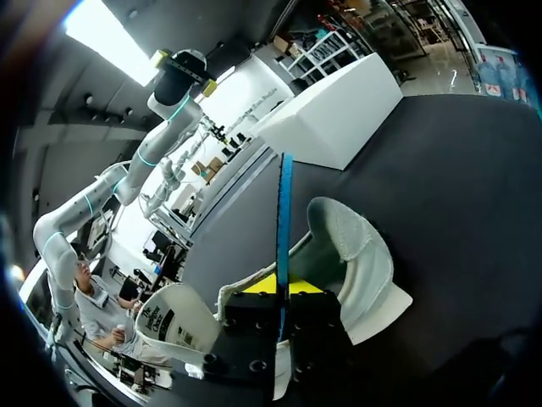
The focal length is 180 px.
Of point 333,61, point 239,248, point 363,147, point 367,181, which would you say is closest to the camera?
point 367,181

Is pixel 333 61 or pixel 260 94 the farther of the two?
pixel 260 94

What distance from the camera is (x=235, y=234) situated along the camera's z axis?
1.655 feet

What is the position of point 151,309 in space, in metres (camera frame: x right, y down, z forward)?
(-0.090, 0.068, 0.081)

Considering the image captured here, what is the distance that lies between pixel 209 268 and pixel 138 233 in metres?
5.356

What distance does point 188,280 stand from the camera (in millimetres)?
576

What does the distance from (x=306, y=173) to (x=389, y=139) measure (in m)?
0.212

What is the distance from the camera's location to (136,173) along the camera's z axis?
1.480ft

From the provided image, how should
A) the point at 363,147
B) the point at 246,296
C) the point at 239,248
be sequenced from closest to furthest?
the point at 246,296 → the point at 363,147 → the point at 239,248

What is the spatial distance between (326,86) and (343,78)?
1.48 inches

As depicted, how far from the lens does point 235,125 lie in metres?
3.459

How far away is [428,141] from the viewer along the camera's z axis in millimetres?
200

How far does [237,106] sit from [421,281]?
15.734ft

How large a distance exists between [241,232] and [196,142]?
80.53 inches

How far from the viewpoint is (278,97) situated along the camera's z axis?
402.0 cm

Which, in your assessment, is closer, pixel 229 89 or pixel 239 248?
pixel 239 248

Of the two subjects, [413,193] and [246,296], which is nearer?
[246,296]

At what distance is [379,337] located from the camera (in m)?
0.112

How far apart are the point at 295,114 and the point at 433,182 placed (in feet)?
0.758

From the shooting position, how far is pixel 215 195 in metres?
1.362

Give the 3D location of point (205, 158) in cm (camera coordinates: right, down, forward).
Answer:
(-190.7, -122.8, 391.2)

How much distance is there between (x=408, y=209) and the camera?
6.86 inches

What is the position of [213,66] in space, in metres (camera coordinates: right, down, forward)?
(-1.828, -3.709, 3.275)
